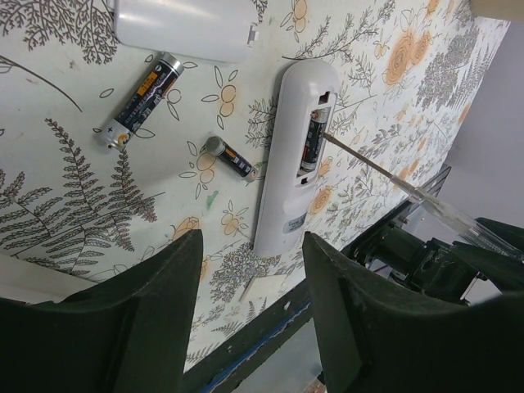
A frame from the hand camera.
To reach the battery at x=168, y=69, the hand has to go left.
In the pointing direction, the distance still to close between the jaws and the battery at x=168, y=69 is 3.5 centimeters.
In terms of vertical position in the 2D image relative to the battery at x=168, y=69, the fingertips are further down.
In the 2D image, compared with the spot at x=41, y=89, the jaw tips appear lower.
